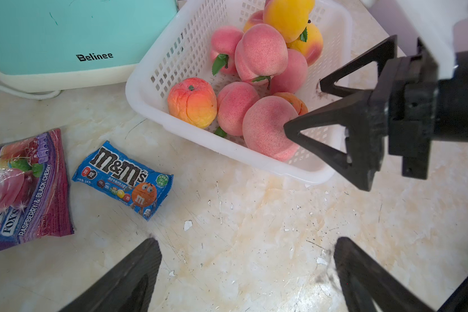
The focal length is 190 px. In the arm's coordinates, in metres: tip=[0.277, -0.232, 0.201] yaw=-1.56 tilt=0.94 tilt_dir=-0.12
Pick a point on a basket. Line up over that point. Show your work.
Basket: at (265, 163)
Going straight down, the gripper lands at: (220, 245)
Offset right in the image ≈ 0.037 m
Offset up in the image ≈ 0.076 m
Image right, in the arm's axes = (cos(yaw), sin(yaw)) = (cos(-1.56), sin(-1.56)) = (0.011, -1.000)
Image up, in the arm's axes = (-sin(yaw), cos(yaw)) = (1.000, 0.011)
Move = offset right × image right + offset up × image up = 0.037 × (0.011, -1.000) + 0.076 × (1.000, 0.011) = (0.076, -0.036) m
New position = tip + move = (0.277, -0.232) + (0.076, -0.036) = (0.353, -0.268) m
Length of the move = √(0.076² + (-0.036)²) = 0.084 m
Already lined up (within 0.02 m)? 0.084 ≥ 0.02, so no
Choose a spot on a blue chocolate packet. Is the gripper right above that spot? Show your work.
Blue chocolate packet: at (122, 179)
Going straight down, the gripper lands at: (220, 245)
Offset right in the image ≈ -0.137 m
Offset up in the image ≈ 0.074 m
Image right, in the arm's axes = (cos(yaw), sin(yaw)) = (cos(-1.56), sin(-1.56)) = (0.011, -1.000)
Image up, in the arm's axes = (-sin(yaw), cos(yaw)) = (1.000, 0.011)
Move = offset right × image right + offset up × image up = -0.137 × (0.011, -1.000) + 0.074 × (1.000, 0.011) = (0.072, 0.138) m
New position = tip + move = (0.277, -0.232) + (0.072, 0.138) = (0.349, -0.094) m
Length of the move = √(0.072² + 0.138²) = 0.156 m
Lined up (within 0.02 m)? 0.156 ≥ 0.02, so no
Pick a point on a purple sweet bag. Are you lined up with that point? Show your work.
Purple sweet bag: at (23, 191)
Going straight down, the gripper lands at: (220, 245)
Offset right in the image ≈ -0.236 m
Offset up in the image ≈ 0.054 m
Image right, in the arm's axes = (cos(yaw), sin(yaw)) = (cos(-1.56), sin(-1.56)) = (0.011, -1.000)
Image up, in the arm's axes = (-sin(yaw), cos(yaw)) = (1.000, 0.011)
Move = offset right × image right + offset up × image up = -0.236 × (0.011, -1.000) + 0.054 × (1.000, 0.011) = (0.051, 0.237) m
New position = tip + move = (0.277, -0.232) + (0.051, 0.237) = (0.328, 0.005) m
Length of the move = √(0.051² + 0.237²) = 0.242 m
Lined up (within 0.02 m)? 0.242 ≥ 0.02, so no
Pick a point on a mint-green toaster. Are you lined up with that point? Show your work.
Mint-green toaster: at (61, 24)
Going straight down, the gripper lands at: (220, 245)
Offset right in the image ≈ -0.207 m
Offset up in the image ≈ 0.217 m
Image right, in the arm's axes = (cos(yaw), sin(yaw)) = (cos(-1.56), sin(-1.56)) = (0.011, -1.000)
Image up, in the arm's axes = (-sin(yaw), cos(yaw)) = (1.000, 0.011)
Move = offset right × image right + offset up × image up = -0.207 × (0.011, -1.000) + 0.217 × (1.000, 0.011) = (0.215, 0.209) m
New position = tip + move = (0.277, -0.232) + (0.215, 0.209) = (0.492, -0.023) m
Length of the move = √(0.215² + 0.209²) = 0.300 m
Lined up (within 0.02 m)? 0.300 ≥ 0.02, so no
